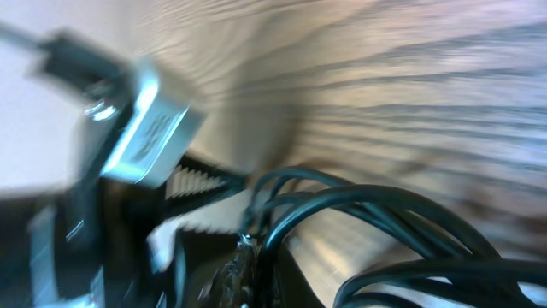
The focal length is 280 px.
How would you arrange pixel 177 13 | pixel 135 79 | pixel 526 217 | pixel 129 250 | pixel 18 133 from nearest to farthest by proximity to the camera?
pixel 526 217
pixel 135 79
pixel 129 250
pixel 177 13
pixel 18 133

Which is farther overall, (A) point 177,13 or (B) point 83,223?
(A) point 177,13

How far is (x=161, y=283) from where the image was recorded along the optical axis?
122 mm

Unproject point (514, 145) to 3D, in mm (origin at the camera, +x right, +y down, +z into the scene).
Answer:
(66, -2, 74)

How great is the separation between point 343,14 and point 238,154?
0.428 ft

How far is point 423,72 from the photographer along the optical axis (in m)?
0.09

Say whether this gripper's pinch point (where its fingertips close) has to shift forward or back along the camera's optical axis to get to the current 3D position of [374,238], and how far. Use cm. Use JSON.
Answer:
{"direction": "forward", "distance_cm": 2.4}

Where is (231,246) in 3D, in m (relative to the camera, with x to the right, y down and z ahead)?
(-0.019, 0.046, 0.135)

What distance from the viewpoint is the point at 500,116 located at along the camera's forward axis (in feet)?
0.25

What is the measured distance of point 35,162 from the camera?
50.1 cm

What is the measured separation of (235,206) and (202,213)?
0.08 meters

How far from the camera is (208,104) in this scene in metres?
0.26

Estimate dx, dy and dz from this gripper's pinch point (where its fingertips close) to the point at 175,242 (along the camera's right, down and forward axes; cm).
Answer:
(-4.2, 0.5, 2.9)

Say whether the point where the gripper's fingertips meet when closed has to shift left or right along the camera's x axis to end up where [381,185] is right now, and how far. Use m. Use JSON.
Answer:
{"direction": "right", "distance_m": 0.045}

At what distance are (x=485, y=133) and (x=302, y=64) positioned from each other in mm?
87

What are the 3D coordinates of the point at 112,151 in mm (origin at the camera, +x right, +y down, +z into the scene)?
(-61, -1, 106)

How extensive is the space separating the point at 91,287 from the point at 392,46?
0.16m

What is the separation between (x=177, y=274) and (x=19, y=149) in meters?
0.55

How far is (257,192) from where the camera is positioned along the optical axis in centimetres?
19.8

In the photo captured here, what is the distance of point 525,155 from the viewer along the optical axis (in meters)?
0.07

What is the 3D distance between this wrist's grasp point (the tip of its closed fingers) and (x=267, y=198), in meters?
0.09

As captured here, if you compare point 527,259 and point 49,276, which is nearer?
point 527,259

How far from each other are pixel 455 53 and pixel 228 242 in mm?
119

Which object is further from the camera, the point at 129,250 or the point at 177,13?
the point at 177,13

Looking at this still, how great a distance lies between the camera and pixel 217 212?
26.7 centimetres

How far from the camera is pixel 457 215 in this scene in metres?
0.09

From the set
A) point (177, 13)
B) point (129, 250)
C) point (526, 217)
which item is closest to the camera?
point (526, 217)
